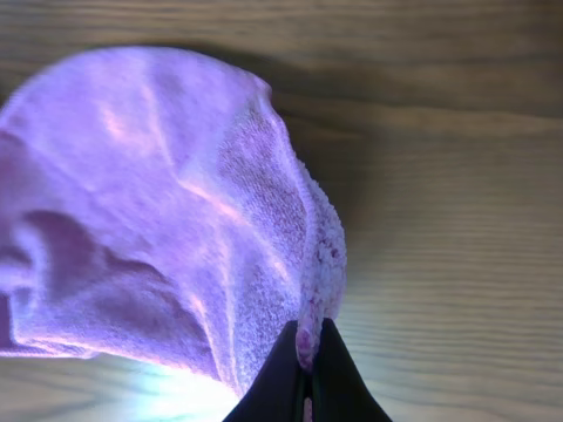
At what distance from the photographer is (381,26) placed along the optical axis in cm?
23.4

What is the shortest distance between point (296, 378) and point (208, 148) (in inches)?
7.08

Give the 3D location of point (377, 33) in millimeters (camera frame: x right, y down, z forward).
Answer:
(60, -112, 235)

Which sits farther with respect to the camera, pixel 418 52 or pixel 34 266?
pixel 34 266

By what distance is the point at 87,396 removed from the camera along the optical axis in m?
0.273

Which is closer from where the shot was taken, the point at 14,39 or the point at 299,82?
the point at 299,82

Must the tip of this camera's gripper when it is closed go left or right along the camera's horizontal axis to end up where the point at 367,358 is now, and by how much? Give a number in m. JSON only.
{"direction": "right", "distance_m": 0.049}

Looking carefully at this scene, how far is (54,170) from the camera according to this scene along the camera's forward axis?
26.3 centimetres

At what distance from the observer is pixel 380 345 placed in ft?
0.777

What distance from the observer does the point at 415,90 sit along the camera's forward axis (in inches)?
9.11

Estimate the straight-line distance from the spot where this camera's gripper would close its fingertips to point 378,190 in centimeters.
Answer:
15.9

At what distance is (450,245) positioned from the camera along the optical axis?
0.749 ft

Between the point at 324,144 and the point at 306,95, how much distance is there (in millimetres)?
34

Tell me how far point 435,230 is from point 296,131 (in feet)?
0.353

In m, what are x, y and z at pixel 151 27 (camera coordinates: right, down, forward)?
(-0.087, -0.124, 0.261)

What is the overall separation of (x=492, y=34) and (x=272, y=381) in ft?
0.805

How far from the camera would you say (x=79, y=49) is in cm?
27.0

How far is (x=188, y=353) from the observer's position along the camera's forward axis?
0.765 feet

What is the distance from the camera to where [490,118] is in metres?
0.223

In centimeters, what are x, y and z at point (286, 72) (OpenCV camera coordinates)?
(0.4, -9.0, 24.6)

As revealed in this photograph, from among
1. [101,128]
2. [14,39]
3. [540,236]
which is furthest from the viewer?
[14,39]

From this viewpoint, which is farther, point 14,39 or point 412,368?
point 14,39

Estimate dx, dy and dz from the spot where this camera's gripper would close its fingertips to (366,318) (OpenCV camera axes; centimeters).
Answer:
(4.8, 3.4, 14.3)

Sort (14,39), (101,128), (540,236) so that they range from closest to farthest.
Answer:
(540,236) → (101,128) → (14,39)

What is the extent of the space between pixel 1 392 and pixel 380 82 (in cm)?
34.0

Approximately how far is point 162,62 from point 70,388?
232mm

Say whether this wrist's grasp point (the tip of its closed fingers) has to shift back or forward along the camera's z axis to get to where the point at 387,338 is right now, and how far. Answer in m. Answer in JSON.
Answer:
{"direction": "forward", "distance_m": 0.141}
